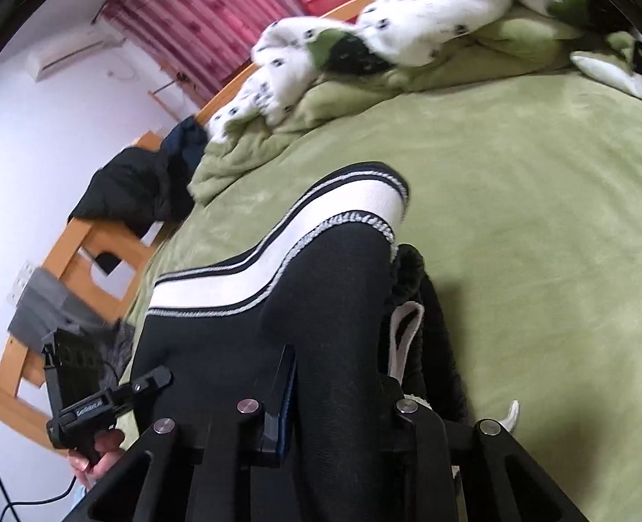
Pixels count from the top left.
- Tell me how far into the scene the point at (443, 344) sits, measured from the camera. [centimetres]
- Close to 15.6 cm.
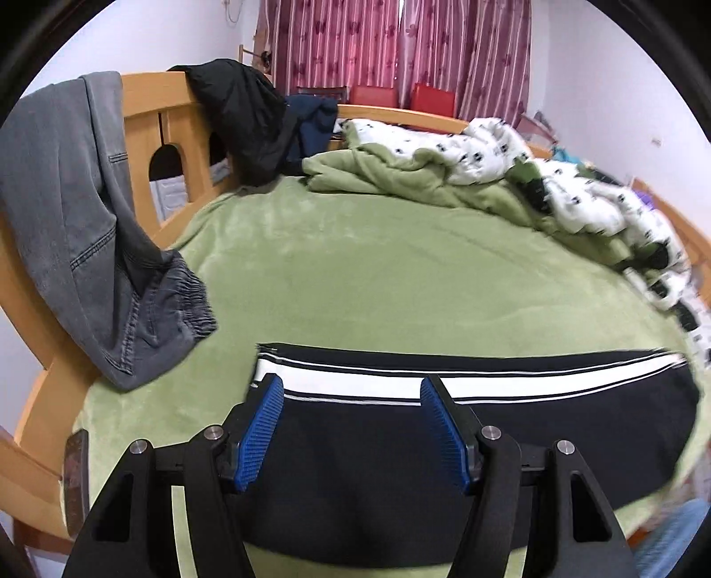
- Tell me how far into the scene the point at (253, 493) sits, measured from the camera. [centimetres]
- Close to 19.6 cm.
